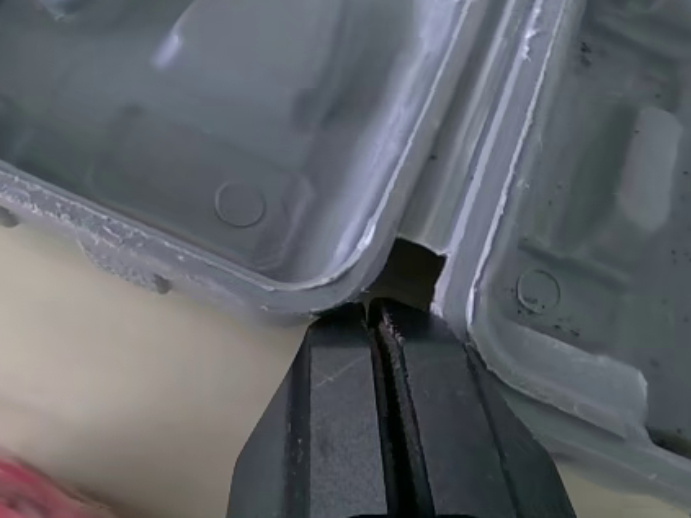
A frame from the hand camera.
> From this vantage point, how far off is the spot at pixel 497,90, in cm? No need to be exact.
I'd estimate 10 cm.
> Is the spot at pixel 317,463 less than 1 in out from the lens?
No.
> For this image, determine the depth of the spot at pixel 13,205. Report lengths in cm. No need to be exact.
Around 9 cm.
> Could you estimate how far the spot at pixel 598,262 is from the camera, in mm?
About 117 mm.
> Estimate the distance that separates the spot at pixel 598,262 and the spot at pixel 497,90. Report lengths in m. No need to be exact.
Looks like 0.04 m.
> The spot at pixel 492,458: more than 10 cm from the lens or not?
No.
